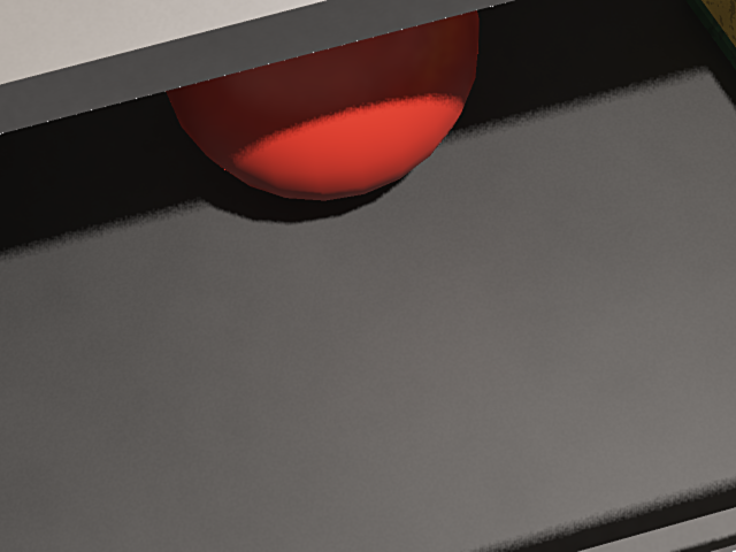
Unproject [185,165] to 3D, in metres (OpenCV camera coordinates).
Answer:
(-0.044, -0.027, 0.335)

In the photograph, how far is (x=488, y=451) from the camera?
0.995ft

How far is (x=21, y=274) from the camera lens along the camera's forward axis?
327 mm

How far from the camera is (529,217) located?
32.4 centimetres

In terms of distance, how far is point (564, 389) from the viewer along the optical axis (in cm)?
30.8

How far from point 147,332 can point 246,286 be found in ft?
0.08

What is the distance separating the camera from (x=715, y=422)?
0.30 meters

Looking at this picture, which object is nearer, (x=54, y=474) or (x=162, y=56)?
(x=162, y=56)

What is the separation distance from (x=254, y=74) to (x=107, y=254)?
2.86 inches

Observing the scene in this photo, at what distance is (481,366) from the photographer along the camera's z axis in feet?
1.02

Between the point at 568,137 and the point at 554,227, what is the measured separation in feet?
0.08

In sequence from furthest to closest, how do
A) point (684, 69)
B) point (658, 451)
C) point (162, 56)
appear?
point (684, 69) > point (658, 451) > point (162, 56)

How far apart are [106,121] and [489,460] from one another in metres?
0.13

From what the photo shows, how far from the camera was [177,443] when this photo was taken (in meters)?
0.31

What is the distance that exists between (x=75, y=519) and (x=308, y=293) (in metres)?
0.07

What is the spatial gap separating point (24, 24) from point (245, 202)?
116 mm

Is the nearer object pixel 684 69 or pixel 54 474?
pixel 54 474

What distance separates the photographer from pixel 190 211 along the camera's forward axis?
0.33 meters

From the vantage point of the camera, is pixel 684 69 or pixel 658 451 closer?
pixel 658 451

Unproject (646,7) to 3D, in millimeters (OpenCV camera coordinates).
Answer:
(69, -67, 344)

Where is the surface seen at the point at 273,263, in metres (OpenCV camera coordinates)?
(-0.022, -0.003, 0.324)

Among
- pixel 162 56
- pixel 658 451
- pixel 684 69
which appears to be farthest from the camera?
pixel 684 69

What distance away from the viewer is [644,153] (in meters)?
0.33
